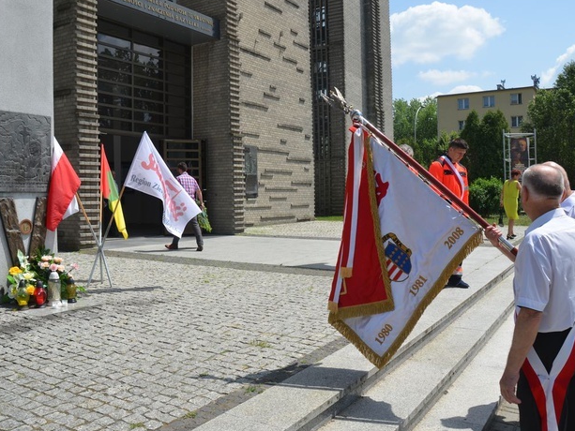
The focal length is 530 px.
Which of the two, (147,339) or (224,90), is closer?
(147,339)

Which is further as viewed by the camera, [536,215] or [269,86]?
[269,86]

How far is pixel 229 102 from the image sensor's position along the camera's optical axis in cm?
1681

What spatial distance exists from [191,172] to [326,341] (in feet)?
41.5

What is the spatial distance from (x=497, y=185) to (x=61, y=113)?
2003 centimetres

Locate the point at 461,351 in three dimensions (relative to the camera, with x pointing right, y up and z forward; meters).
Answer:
(1.67, -1.31, 5.11)

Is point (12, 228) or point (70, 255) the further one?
point (70, 255)

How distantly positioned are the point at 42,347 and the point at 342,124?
2542cm

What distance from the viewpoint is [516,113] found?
7263 centimetres

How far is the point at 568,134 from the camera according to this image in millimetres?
48258

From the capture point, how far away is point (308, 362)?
4.46 metres

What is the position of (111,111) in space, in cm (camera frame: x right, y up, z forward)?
(-512, 301, 1542)

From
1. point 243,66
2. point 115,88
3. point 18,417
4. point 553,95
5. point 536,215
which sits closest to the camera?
point 536,215

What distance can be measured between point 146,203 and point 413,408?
761 inches

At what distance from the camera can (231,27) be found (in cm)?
1703

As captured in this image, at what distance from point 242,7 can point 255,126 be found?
423 cm

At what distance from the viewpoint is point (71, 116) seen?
1232 cm

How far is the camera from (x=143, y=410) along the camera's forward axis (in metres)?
3.43

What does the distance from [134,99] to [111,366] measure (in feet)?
42.9

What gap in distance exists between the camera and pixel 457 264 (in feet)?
12.7

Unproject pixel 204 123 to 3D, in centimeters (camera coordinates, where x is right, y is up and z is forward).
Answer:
(-272, 301, 1737)

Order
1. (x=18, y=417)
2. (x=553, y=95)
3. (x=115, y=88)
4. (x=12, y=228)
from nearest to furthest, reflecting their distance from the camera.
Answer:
1. (x=18, y=417)
2. (x=12, y=228)
3. (x=115, y=88)
4. (x=553, y=95)

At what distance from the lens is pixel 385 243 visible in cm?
403
